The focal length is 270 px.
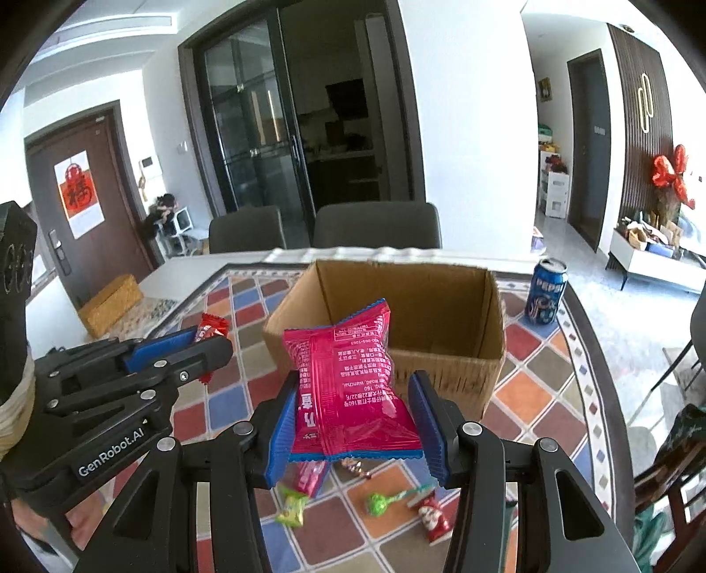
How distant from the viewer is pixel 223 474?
0.178ft

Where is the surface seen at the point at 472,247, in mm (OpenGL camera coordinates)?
(638, 306, -1382)

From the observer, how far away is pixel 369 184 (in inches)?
83.55

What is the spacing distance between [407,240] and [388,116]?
39.76 inches

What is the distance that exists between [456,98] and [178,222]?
210.4 cm

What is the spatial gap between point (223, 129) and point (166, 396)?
2.083m

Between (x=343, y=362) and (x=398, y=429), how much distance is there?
3.5cm

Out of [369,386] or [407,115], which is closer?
[369,386]

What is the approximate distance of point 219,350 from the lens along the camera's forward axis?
5.25 inches

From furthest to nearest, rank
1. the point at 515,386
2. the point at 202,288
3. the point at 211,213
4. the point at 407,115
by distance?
the point at 211,213 > the point at 407,115 > the point at 202,288 > the point at 515,386

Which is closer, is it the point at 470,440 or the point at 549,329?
the point at 470,440

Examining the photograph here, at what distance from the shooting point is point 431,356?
0.671 feet

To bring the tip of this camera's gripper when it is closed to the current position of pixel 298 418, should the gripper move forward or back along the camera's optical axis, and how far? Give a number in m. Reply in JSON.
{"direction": "back", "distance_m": 0.030}

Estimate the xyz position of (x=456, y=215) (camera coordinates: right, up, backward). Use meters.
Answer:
(0.520, 0.460, -1.302)

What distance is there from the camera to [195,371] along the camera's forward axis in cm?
11.4

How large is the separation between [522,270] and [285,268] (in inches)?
23.81

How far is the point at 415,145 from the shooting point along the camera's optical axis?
1.147 metres

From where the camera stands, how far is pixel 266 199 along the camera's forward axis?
1741mm

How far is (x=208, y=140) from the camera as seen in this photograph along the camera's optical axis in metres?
1.515

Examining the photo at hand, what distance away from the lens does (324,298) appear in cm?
39.7

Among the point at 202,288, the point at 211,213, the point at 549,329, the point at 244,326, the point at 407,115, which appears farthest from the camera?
the point at 211,213

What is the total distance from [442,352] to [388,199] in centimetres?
142.0

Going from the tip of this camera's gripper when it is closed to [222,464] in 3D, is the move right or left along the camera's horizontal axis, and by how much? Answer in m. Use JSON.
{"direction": "left", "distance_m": 0.037}

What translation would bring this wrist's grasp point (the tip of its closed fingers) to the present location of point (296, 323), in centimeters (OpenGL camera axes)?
(-7.4, 1.2, -19.8)

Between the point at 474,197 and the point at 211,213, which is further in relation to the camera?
the point at 211,213

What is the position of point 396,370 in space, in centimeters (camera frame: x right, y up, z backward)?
(3.4, -5.6, -22.4)

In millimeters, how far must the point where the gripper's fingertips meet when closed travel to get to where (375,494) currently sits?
189
